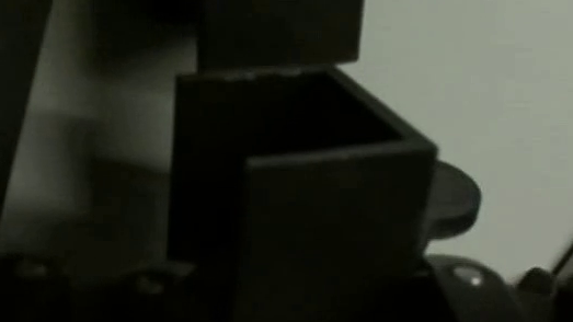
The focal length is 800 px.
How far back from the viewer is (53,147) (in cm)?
17.0

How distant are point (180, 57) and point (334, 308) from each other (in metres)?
0.069

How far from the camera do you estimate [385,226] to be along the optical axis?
131mm

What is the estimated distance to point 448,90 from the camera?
0.211 m

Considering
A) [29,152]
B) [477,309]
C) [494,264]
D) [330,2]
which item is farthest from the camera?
[494,264]

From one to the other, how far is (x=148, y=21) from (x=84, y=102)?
0.073 feet

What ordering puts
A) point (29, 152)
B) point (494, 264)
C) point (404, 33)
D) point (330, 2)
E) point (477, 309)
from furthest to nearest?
point (494, 264)
point (404, 33)
point (29, 152)
point (330, 2)
point (477, 309)

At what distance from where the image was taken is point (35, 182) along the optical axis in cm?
17.0

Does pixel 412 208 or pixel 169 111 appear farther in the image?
pixel 169 111

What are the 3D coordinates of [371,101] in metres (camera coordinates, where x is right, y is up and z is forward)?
(0.014, 0.010, 0.140)

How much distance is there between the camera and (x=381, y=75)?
7.90 inches

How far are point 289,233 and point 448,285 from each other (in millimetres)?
28

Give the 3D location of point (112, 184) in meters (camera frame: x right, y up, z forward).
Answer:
(-0.039, -0.005, 0.179)

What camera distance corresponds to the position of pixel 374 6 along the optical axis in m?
0.193

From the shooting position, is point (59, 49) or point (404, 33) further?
point (404, 33)

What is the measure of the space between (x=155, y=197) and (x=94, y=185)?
1.5 centimetres

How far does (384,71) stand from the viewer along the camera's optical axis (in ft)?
0.658

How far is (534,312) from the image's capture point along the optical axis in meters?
0.128

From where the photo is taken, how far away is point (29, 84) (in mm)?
146

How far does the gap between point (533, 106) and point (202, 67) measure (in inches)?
4.44

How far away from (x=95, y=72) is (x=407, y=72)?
78 millimetres

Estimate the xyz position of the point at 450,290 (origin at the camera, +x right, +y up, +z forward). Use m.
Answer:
(0.025, -0.020, 0.133)

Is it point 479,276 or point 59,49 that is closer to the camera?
point 479,276
